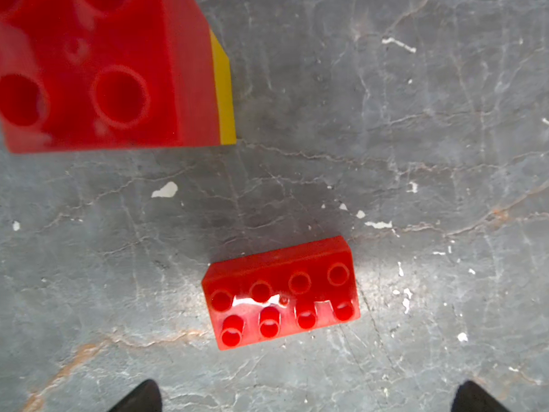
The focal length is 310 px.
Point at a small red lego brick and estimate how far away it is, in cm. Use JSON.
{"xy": [281, 292], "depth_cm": 13.0}
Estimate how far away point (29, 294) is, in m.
0.136
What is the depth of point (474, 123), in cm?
14.0
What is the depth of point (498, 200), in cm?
15.0
